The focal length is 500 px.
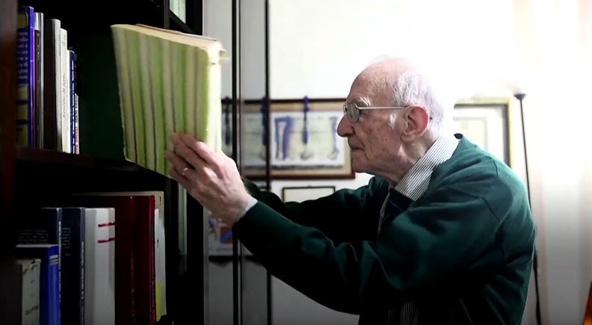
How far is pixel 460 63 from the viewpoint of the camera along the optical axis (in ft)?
6.88

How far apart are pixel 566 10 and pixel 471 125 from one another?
2.01 feet

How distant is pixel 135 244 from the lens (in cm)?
105

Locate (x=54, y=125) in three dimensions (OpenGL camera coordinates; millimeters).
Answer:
(-398, 62, -830)

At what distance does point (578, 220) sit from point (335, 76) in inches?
45.7

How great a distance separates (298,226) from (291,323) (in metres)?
1.29

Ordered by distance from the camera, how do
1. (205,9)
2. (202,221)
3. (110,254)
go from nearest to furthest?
(110,254)
(202,221)
(205,9)

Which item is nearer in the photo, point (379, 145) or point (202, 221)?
point (379, 145)

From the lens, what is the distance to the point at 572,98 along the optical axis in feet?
6.73

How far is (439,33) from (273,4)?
72cm

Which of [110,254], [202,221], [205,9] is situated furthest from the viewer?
[205,9]

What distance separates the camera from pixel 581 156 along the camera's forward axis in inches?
80.9

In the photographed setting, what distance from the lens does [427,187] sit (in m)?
1.18

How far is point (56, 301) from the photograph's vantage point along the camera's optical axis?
0.80 m

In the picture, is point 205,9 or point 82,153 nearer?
point 82,153

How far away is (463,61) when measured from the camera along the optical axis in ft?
6.88

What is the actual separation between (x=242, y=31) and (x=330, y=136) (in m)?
0.64

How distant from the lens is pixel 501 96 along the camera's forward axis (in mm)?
2072

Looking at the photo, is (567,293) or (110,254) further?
(567,293)

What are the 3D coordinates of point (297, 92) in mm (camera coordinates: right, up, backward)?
(5, 302, -2162)

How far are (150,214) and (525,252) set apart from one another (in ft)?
2.75

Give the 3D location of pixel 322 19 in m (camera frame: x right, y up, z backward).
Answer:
(0.11, 0.62, -2.17)

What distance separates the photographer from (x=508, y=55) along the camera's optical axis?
2.08 meters
